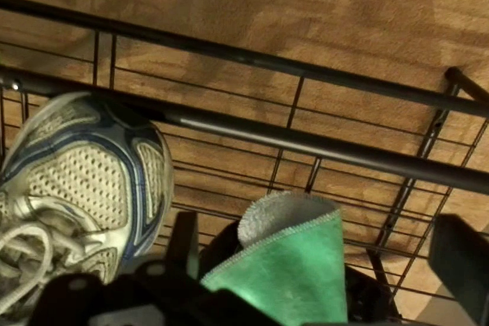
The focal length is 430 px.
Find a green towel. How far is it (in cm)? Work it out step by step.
Location: (283, 273)
Edge pixels: (220, 264), (343, 257)
Apparent span = sqrt((343 - 220)^2 + (264 - 257)^2) = 123 px
Real span: about 7.8 cm
Distance = focal length * real span / apparent span = 430 * 7.8 / 123 = 27.3 cm
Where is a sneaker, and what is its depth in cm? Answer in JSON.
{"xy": [73, 217], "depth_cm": 25.0}
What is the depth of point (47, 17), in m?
0.407
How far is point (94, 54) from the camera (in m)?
0.553
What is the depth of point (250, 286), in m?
0.258
